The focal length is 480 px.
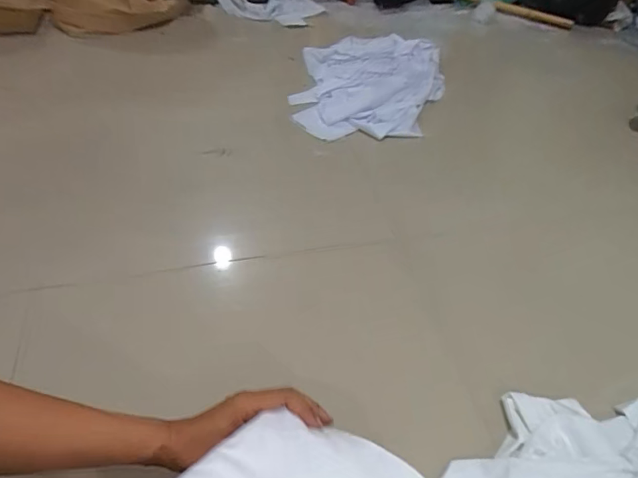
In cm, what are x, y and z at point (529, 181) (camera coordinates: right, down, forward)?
(56.5, -15.6, 126.1)

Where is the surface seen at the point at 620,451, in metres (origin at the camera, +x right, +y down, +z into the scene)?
(0.369, 0.260, 0.574)

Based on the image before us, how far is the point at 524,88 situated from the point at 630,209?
41.9cm

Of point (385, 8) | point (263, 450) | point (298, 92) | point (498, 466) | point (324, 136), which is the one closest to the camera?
point (263, 450)

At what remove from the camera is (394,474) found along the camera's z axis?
0.437 metres

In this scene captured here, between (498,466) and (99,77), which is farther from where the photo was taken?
(99,77)

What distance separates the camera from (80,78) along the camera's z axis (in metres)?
1.336

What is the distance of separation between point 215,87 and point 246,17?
0.428 meters

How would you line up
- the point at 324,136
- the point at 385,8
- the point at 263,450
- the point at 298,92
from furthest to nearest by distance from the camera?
the point at 385,8
the point at 298,92
the point at 324,136
the point at 263,450

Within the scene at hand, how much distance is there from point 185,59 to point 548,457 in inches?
46.43

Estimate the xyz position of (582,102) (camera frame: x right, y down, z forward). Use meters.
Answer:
(0.697, -0.363, 1.230)

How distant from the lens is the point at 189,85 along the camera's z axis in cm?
126.3

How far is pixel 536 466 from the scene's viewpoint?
0.569m

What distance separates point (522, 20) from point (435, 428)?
4.638 feet

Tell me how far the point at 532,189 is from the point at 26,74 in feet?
4.514

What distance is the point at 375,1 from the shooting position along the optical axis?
1664 mm

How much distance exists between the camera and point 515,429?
24.24 inches

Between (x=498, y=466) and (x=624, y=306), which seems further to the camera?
(x=624, y=306)

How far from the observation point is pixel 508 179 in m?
1.263

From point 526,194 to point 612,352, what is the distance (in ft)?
1.565

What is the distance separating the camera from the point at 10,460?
1.412 ft

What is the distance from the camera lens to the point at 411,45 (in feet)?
4.372
